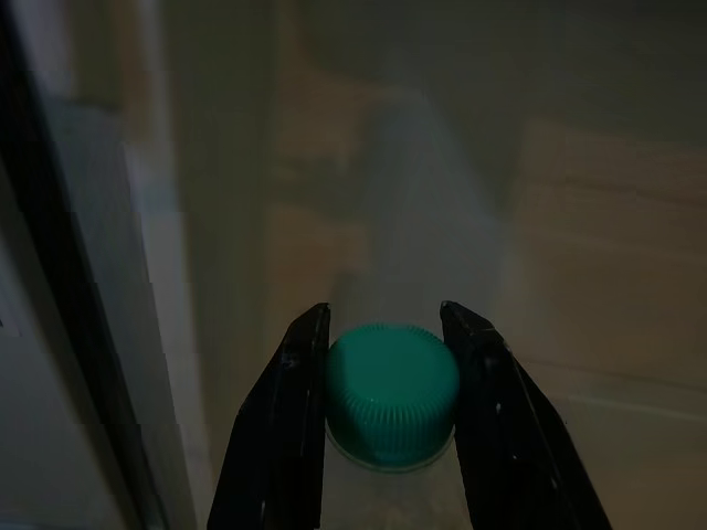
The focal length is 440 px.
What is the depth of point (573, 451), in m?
0.068
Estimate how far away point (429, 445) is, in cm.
8.3
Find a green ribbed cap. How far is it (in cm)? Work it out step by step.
Pixel: (391, 374)
Edges: (392, 325), (392, 469)
Size in the image = 469 - 325 = 144 px
Real size ~ 2.8 cm
Depth = focal length * real size / size in the image = 440 * 2.8 / 144 = 8.6 cm
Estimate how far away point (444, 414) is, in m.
0.082
